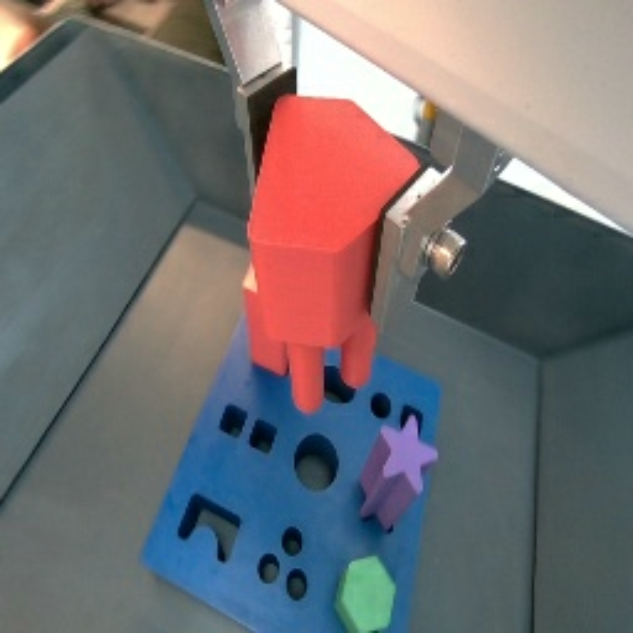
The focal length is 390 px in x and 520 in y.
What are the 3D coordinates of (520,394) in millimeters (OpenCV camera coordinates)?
(263, 73, 478)

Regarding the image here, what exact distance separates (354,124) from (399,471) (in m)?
0.20

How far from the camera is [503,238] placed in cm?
44.3

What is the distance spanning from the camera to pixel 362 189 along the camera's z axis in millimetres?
118

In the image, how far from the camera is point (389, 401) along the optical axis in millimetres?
413

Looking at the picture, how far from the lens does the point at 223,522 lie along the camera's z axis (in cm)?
39.3

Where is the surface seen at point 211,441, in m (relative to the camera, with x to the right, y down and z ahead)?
(-0.096, 0.092, 0.379)

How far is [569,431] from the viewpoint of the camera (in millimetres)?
428

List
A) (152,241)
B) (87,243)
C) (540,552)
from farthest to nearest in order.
(152,241) > (87,243) > (540,552)

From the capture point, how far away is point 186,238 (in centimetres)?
54.8

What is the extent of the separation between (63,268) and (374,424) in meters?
0.38

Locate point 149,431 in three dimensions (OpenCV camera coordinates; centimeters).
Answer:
(-17.9, 9.7, 43.0)

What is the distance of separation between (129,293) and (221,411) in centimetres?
19.9

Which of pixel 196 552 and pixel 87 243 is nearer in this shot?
pixel 196 552

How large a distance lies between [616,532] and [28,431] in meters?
0.59

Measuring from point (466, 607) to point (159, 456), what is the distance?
1.103 feet

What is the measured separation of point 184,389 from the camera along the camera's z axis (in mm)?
453

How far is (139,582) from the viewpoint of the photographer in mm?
368

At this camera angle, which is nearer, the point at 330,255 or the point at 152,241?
the point at 330,255

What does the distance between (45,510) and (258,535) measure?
22.7 cm

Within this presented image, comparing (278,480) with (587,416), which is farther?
(587,416)

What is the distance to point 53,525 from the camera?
0.38 meters

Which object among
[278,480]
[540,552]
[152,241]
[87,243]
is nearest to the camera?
[278,480]
